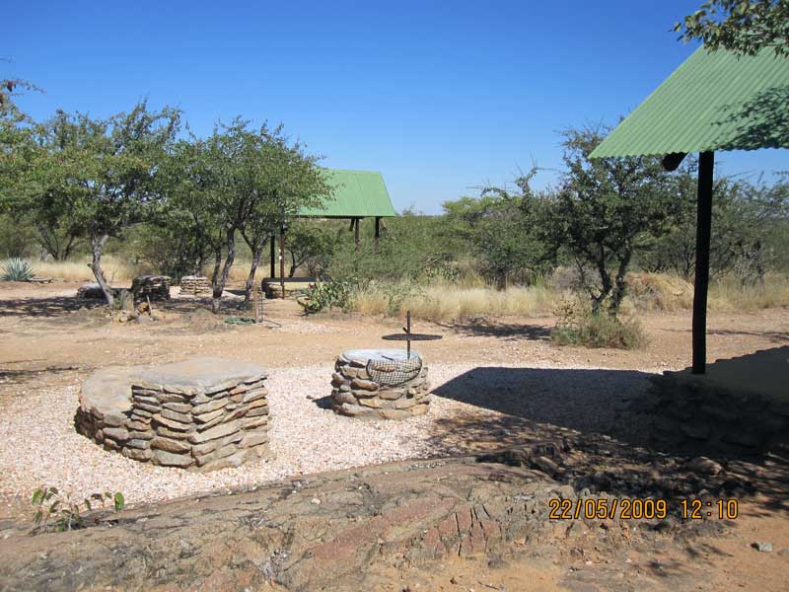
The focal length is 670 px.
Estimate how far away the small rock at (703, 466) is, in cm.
541.4
